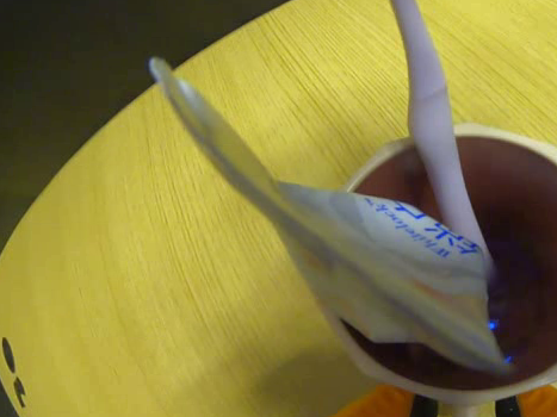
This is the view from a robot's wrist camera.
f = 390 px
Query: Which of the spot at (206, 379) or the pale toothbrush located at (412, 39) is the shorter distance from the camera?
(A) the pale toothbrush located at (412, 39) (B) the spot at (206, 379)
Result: A
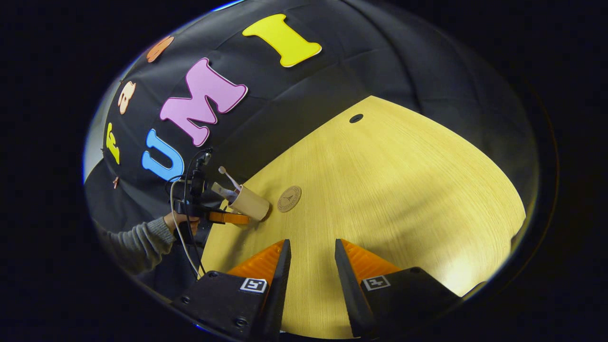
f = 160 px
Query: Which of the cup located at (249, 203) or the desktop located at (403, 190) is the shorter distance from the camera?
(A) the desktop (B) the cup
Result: A
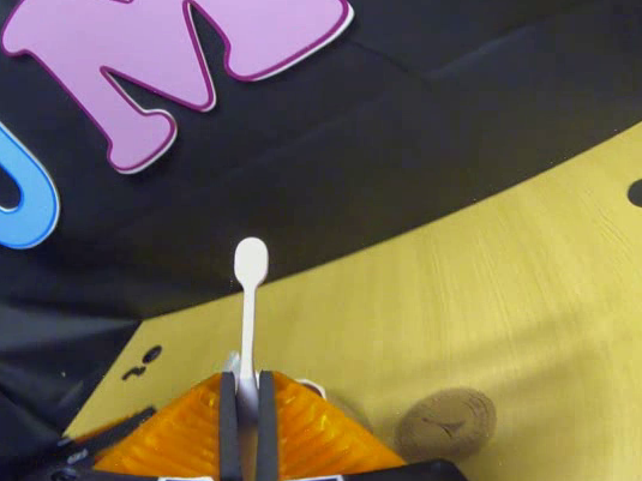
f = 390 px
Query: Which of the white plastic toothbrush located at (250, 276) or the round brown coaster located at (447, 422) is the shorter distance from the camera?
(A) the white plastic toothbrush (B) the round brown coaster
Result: A
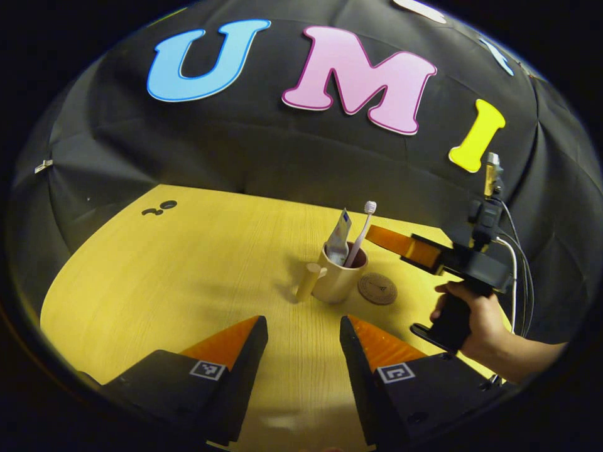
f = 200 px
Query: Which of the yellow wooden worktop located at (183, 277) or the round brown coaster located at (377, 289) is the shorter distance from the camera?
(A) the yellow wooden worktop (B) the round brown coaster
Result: A
